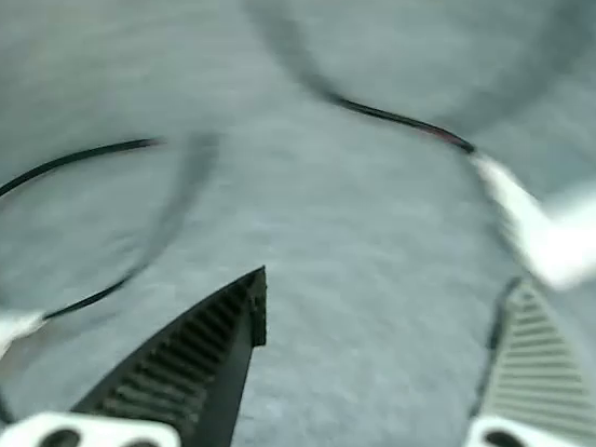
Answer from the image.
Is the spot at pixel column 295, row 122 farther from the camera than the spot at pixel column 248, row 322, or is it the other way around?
the spot at pixel column 295, row 122
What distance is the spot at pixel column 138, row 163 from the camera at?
23.0cm
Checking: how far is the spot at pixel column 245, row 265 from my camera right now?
24.0cm
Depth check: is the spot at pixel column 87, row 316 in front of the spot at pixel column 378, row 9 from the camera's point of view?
no
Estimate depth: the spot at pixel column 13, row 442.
7.1cm
